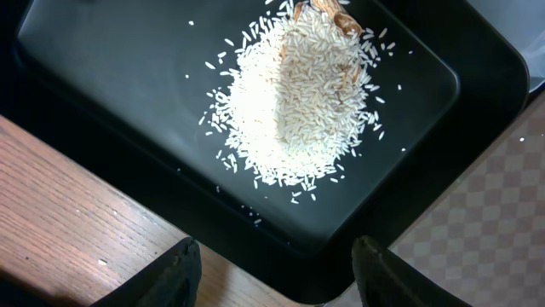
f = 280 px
Before approaching the black tray seen at 106,55, the arm must first move 10.7 cm to the left and 5.2 cm up.
Along the camera's viewing axis, the black tray seen at 106,55 is 17.6 cm out.
